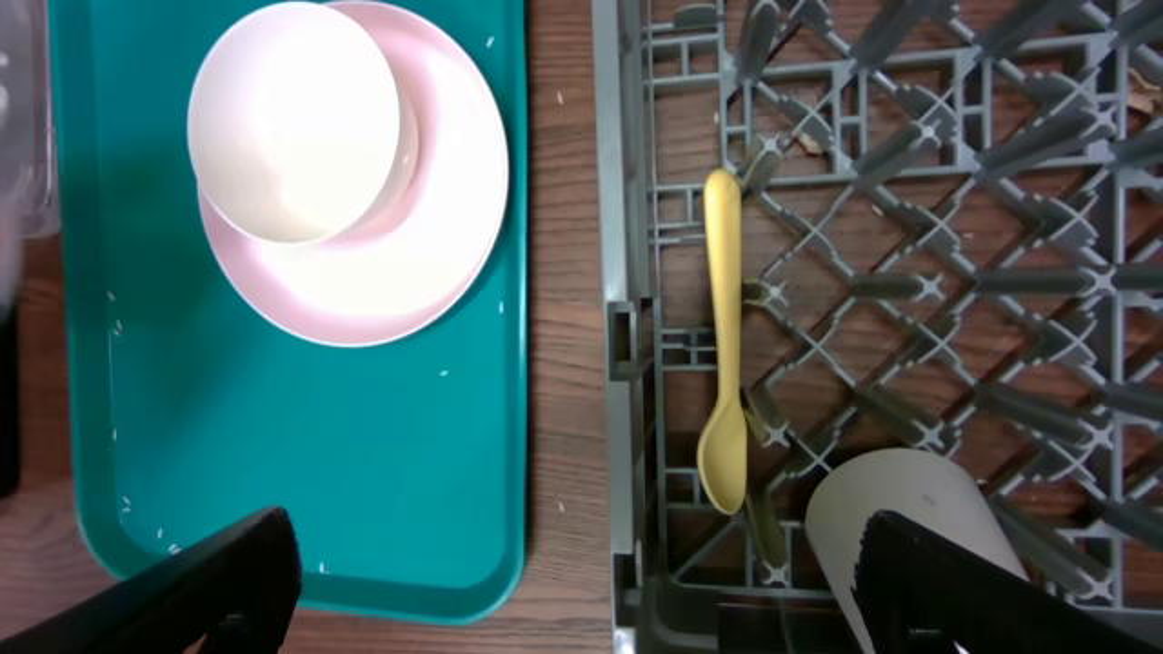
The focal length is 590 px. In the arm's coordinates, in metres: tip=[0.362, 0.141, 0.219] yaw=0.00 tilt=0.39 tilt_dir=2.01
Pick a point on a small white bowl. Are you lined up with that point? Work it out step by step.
Small white bowl: at (300, 128)
Going straight down, the gripper lands at: (636, 393)
Error right in the picture ≈ -0.203 m
Error up in the picture ≈ 0.129 m
Picture right, in the arm's axes = (cos(yaw), sin(yaw)) = (cos(0.00), sin(0.00)) = (1.000, 0.000)
Picture up, in the arm's axes = (-sin(yaw), cos(yaw)) = (0.000, 1.000)
Move = error right × picture right + error up × picture up = -0.203 × (1.000, 0.000) + 0.129 × (0.000, 1.000) = (-0.203, 0.129) m
Target = tip + move = (0.362, 0.141) + (-0.203, 0.129) = (0.159, 0.270) m
Distance to move = √((-0.203)² + 0.129²) = 0.241 m
Lined up (within 0.02 m)? 0.241 ≥ 0.02, so no
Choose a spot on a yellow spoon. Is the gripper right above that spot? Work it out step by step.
Yellow spoon: at (724, 433)
Going straight down, the gripper lands at: (636, 393)
Error right in the picture ≈ 0.035 m
Error up in the picture ≈ -0.026 m
Picture right, in the arm's axes = (cos(yaw), sin(yaw)) = (cos(0.00), sin(0.00)) = (1.000, 0.000)
Picture up, in the arm's axes = (-sin(yaw), cos(yaw)) = (0.000, 1.000)
Move = error right × picture right + error up × picture up = 0.035 × (1.000, 0.000) + (-0.026) × (0.000, 1.000) = (0.035, -0.026) m
Target = tip + move = (0.362, 0.141) + (0.035, -0.026) = (0.397, 0.115) m
Distance to move = √(0.035² + (-0.026)²) = 0.044 m
Lined up (within 0.02 m)? 0.044 ≥ 0.02, so no
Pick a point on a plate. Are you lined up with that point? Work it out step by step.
Plate: at (357, 289)
Going straight down, the gripper lands at: (636, 393)
Error right in the picture ≈ -0.170 m
Error up in the picture ≈ 0.035 m
Picture right, in the arm's axes = (cos(yaw), sin(yaw)) = (cos(0.00), sin(0.00)) = (1.000, 0.000)
Picture up, in the arm's axes = (-sin(yaw), cos(yaw)) = (0.000, 1.000)
Move = error right × picture right + error up × picture up = -0.170 × (1.000, 0.000) + 0.035 × (0.000, 1.000) = (-0.170, 0.035) m
Target = tip + move = (0.362, 0.141) + (-0.170, 0.035) = (0.192, 0.176) m
Distance to move = √((-0.170)² + 0.035²) = 0.174 m
Lined up (within 0.02 m)? 0.174 ≥ 0.02, so no
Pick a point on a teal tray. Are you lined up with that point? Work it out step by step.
Teal tray: at (237, 418)
Going straight down, the gripper lands at: (636, 393)
Error right in the picture ≈ -0.257 m
Error up in the picture ≈ -0.046 m
Picture right, in the arm's axes = (cos(yaw), sin(yaw)) = (cos(0.00), sin(0.00)) = (1.000, 0.000)
Picture up, in the arm's axes = (-sin(yaw), cos(yaw)) = (0.000, 1.000)
Move = error right × picture right + error up × picture up = -0.257 × (1.000, 0.000) + (-0.046) × (0.000, 1.000) = (-0.257, -0.046) m
Target = tip + move = (0.362, 0.141) + (-0.257, -0.046) = (0.105, 0.095) m
Distance to move = √((-0.257)² + (-0.046)²) = 0.261 m
Lined up (within 0.02 m)? 0.261 ≥ 0.02, so no
